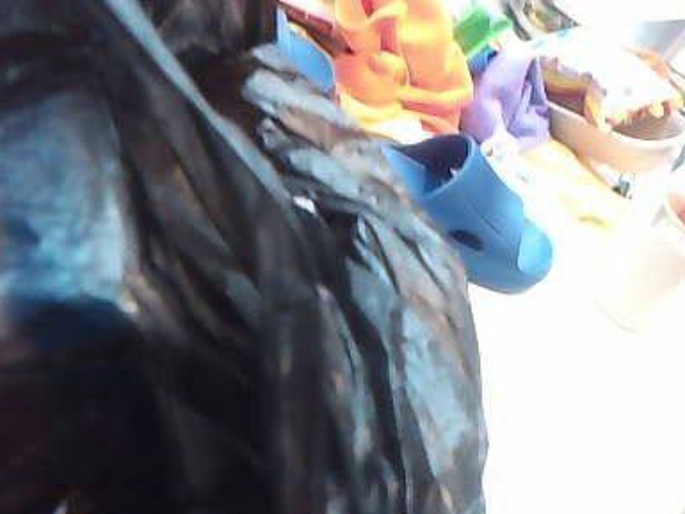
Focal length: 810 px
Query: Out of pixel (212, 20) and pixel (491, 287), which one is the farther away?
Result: pixel (491, 287)
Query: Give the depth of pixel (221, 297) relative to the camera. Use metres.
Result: 0.112m
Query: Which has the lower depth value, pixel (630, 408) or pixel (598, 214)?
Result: pixel (630, 408)
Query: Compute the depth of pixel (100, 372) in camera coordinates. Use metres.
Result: 0.099m
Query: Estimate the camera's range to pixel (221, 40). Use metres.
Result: 0.201m
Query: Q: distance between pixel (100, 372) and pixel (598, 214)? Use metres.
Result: 0.798m
